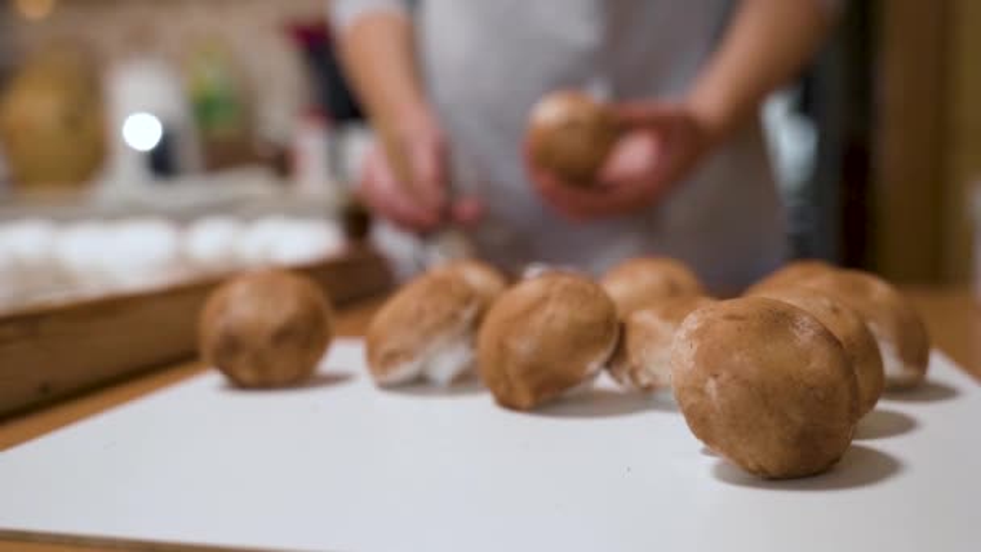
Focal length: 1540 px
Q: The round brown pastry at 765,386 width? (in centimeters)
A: Just about 6.3 cm.
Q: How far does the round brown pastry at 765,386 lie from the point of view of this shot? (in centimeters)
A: 46.6 cm or so.
